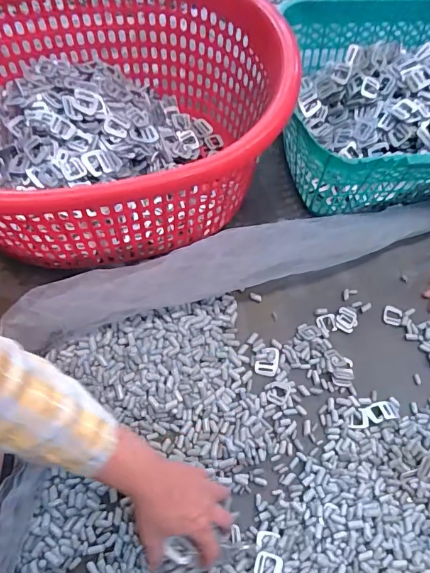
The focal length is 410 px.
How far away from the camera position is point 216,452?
51.9cm

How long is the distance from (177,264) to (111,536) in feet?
1.184

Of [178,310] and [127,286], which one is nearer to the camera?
[127,286]

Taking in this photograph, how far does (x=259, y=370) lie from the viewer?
23.02 inches

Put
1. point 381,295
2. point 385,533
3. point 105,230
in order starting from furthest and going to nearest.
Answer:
1. point 381,295
2. point 105,230
3. point 385,533

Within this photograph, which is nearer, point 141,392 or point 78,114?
point 141,392

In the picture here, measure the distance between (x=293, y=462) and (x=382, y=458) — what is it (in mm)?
124

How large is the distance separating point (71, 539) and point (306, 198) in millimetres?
625

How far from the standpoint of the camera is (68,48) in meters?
0.744

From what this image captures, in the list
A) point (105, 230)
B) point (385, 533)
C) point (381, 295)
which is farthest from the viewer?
point (381, 295)

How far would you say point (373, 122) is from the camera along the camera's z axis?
2.407 feet

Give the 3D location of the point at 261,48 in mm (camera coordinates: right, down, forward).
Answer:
(76, -353, 715)

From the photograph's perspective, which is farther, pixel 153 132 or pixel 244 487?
pixel 153 132

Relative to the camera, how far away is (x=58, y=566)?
450 millimetres

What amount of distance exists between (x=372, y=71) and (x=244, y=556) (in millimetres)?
788

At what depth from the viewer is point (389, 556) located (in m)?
0.424

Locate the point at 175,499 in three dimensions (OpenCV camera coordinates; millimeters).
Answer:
(-41, 218, 384)

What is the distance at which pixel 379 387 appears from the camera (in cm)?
57.8

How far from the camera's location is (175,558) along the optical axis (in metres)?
0.410

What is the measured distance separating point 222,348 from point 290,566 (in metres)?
0.302

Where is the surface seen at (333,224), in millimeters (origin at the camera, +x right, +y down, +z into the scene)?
(187, -89, 658)

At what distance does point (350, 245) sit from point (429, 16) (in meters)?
0.440

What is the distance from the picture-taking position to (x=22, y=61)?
0.721 m
